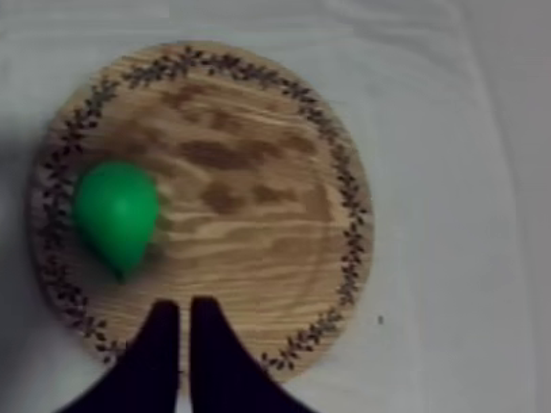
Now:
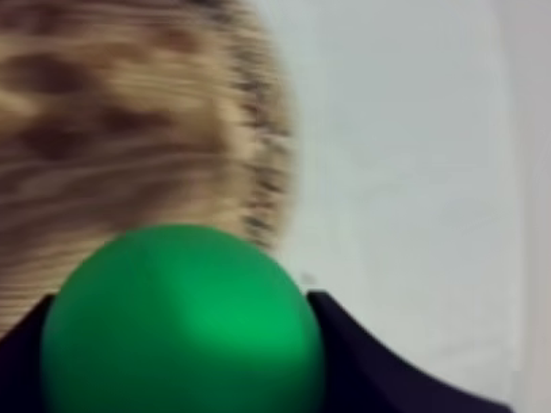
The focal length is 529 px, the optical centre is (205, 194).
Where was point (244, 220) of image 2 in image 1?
[342, 269]
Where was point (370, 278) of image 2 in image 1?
[419, 320]
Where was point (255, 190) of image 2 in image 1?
[351, 250]
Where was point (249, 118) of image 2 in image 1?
[344, 200]
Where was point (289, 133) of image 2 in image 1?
[366, 211]
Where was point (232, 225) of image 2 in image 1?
[335, 272]
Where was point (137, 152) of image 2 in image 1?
[274, 214]
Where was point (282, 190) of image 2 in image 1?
[364, 250]
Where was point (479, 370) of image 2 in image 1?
[500, 407]
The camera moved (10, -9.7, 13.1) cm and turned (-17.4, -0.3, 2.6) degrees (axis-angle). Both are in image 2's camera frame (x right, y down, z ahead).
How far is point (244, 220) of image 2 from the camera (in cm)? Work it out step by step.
Match in image 1: (342, 269)
Lens distortion: small
Without the rotation = (342, 269) rotated by (17.4, 0.3, -2.6) degrees = (345, 101)
Shift in y = 101 − 220 = -119 px
Pixels from centre = 101 − 194 = -93 px
Depth = (focal length × move down − pixels from centre × move ahead) / shift = (529 × (-9.7) − (-93) × 13.1) / (-119) = (-5131.3 − (-1218.3)) / (-119) = -3913 / (-119) = 32.9 cm
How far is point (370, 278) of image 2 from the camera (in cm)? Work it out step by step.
Match in image 1: (419, 320)
Lens distortion: too large to triangulate
Estimated depth ≈ 37.5 cm
